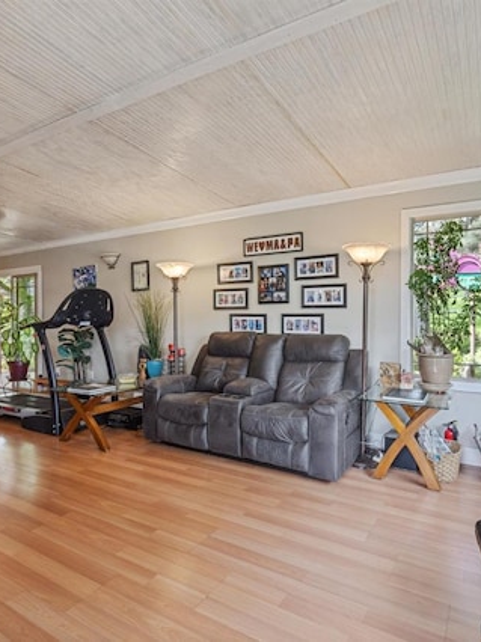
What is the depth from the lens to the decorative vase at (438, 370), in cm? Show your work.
Edge pixels: (435, 354), (435, 392)
Real size parallel to the image plane ≈ 29.8 cm
Apparent size = 392 - 354 = 38 px
Focal length ≈ 410 px
Depth = focal length · real size / apparent size = 410 · 29.8 / 38 = 321.5 cm
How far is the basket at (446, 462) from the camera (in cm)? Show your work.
Edge pixels: (446, 442), (446, 483)
Real size parallel to the image plane ≈ 32.2 cm
Apparent size = 483 - 442 = 41 px
Depth = focal length · real size / apparent size = 410 · 32.2 / 41 = 322.0 cm
